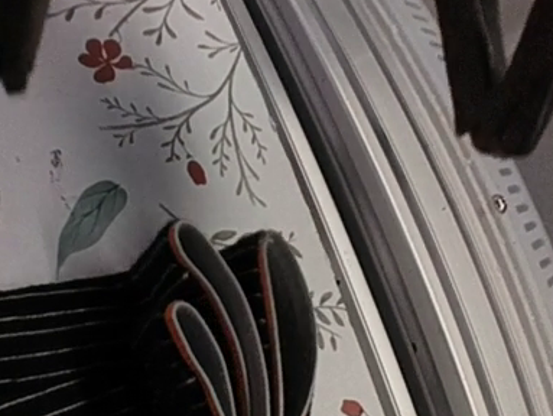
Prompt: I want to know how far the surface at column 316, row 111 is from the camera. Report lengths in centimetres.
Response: Approx. 20.3 cm

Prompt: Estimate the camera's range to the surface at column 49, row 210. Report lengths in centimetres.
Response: Approx. 11.9 cm

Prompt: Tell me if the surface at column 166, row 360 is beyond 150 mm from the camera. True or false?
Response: False

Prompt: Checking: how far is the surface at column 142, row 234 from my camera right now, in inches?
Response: Approx. 5.1 in

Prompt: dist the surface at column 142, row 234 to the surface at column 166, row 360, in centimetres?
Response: Approx. 4.9 cm

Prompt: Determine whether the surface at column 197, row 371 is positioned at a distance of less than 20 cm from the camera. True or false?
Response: True

